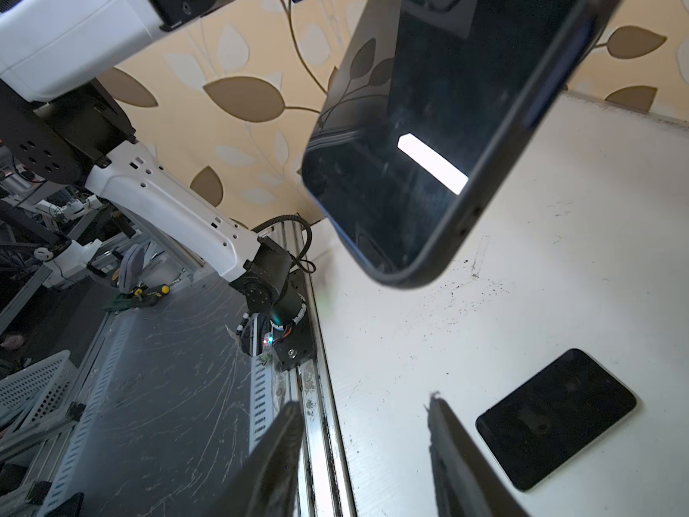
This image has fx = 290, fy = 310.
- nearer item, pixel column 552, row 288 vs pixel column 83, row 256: Pixel column 552, row 288
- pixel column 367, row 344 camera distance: 17.6 inches
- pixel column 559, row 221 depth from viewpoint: 17.3 inches
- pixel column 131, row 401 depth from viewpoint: 22.9 inches
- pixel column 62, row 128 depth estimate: 12.0 inches
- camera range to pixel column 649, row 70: 19.6 inches
